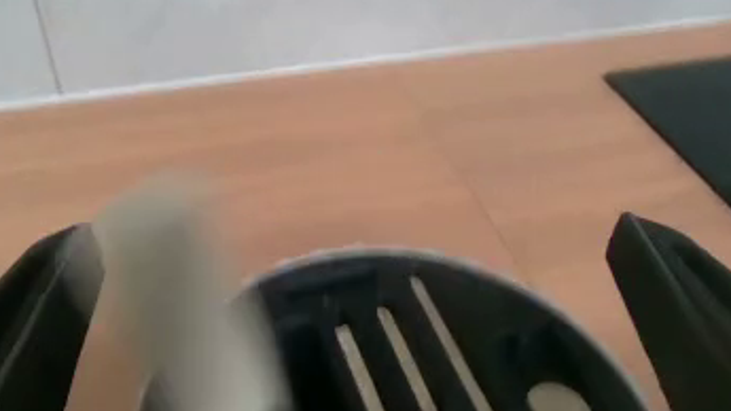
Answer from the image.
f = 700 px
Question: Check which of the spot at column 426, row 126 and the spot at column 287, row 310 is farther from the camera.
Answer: spot at column 426, row 126

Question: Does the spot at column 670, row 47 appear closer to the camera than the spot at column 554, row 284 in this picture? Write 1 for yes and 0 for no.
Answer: 0

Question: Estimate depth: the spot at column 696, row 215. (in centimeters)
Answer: 57.6

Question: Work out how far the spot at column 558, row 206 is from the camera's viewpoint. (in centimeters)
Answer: 56.5

